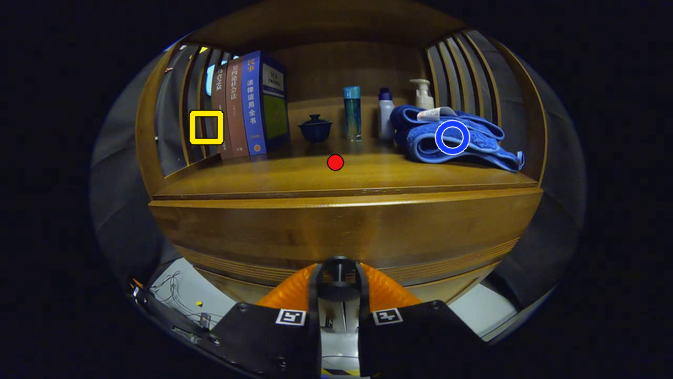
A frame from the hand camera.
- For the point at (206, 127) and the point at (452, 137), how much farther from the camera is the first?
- 90 mm.
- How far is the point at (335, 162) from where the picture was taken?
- 191 mm.
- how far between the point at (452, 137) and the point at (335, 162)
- 141 mm.
